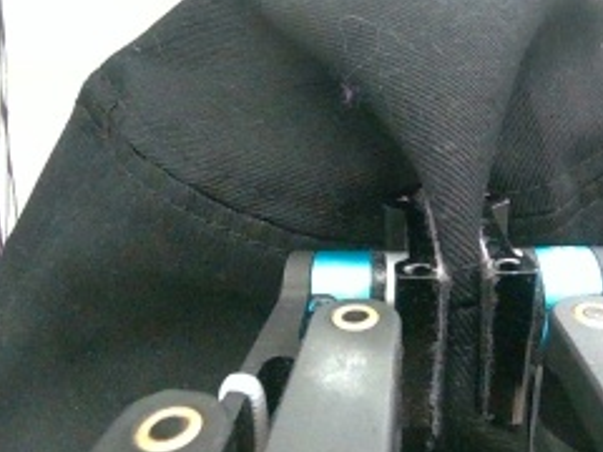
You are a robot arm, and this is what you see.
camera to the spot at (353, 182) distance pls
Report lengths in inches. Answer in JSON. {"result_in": 4.3}
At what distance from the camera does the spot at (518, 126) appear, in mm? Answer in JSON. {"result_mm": 105}
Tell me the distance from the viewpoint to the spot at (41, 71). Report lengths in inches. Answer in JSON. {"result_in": 85.3}
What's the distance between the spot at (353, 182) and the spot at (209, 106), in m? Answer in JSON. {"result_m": 0.034}
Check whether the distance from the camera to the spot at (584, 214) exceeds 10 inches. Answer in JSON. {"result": false}
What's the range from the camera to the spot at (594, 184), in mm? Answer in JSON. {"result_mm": 108}
